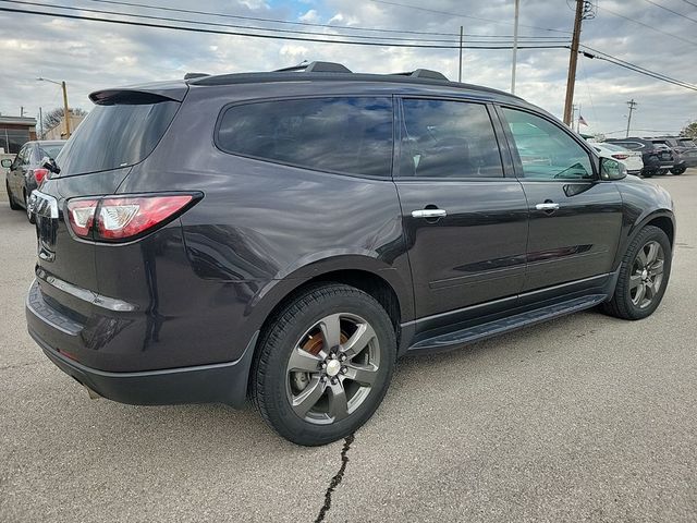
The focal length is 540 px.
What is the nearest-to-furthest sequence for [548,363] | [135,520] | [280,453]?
[135,520], [280,453], [548,363]

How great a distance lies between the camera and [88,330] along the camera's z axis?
7.39ft

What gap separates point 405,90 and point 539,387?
196cm

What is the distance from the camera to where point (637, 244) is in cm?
436

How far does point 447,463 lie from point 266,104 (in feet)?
6.21

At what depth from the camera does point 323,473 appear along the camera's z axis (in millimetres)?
2504

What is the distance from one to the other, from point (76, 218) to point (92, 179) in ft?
0.73

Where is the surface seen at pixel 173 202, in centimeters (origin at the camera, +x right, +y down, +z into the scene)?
(-71, -24, 220)

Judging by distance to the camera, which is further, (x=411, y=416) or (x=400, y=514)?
(x=411, y=416)

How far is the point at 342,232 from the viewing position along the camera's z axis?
2.58 m

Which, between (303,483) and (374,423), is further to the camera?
(374,423)

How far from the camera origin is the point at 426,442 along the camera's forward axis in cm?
273

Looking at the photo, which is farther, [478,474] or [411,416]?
[411,416]

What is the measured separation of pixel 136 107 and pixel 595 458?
8.93 ft

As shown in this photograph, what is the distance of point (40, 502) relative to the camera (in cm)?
228

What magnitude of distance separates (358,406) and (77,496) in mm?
1332

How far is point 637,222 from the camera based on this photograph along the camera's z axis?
169 inches

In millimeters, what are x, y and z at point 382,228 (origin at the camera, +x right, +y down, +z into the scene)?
(173, -167, 2729)

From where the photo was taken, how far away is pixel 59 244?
248cm

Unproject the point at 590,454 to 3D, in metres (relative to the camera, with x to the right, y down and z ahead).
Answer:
(1.17, 0.93, 2.61)

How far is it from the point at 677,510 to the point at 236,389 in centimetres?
191

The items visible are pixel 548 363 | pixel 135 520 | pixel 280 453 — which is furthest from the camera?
pixel 548 363

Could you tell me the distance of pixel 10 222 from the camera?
1064 centimetres
